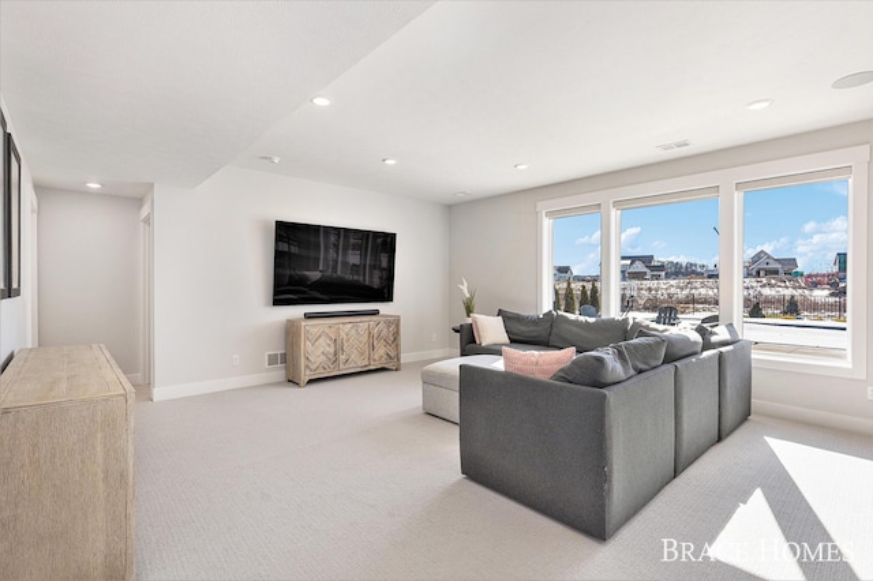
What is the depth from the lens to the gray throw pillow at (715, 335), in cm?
354.9
